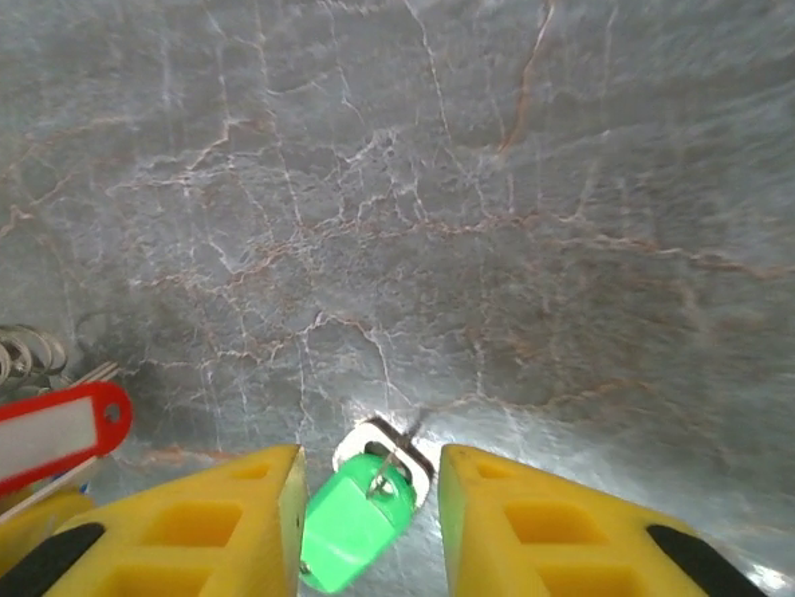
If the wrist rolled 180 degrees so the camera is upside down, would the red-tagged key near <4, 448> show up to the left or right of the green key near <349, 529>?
right

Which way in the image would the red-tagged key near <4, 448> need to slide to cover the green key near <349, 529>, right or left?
right

